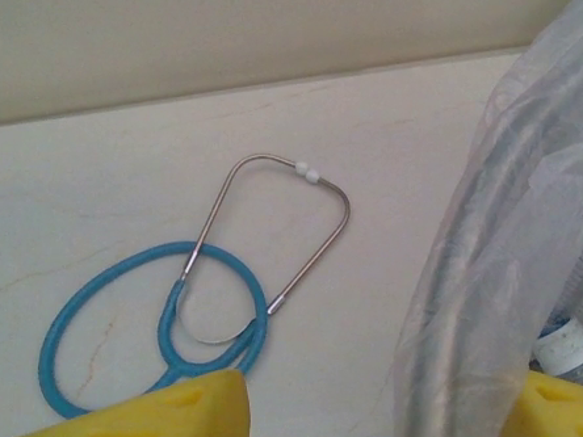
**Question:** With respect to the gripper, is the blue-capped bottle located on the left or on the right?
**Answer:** My answer: right.

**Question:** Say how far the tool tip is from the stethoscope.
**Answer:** My estimate: 292 mm.

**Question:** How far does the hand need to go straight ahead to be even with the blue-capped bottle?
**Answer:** 141 mm from the fingertips.

